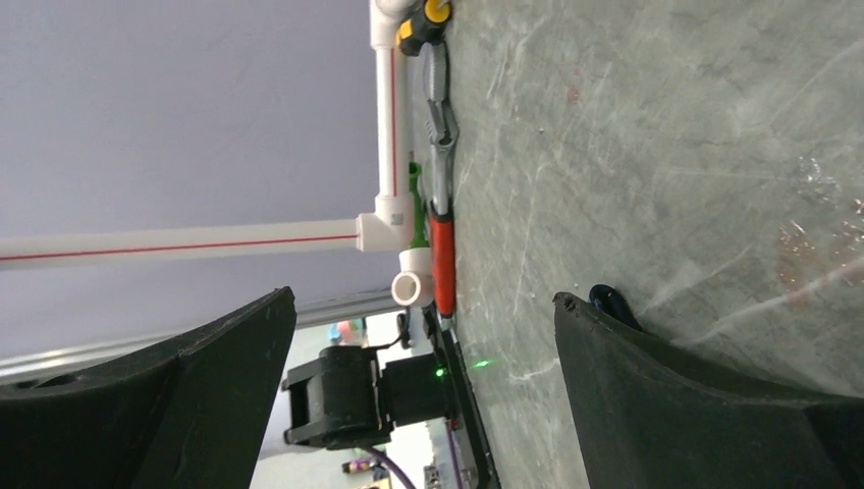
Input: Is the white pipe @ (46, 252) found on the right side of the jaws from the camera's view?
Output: no
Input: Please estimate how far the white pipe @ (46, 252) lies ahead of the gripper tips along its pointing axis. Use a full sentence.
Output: Measured along the approach axis, the fingertips are short of the white pipe @ (46, 252) by 12.7 cm.
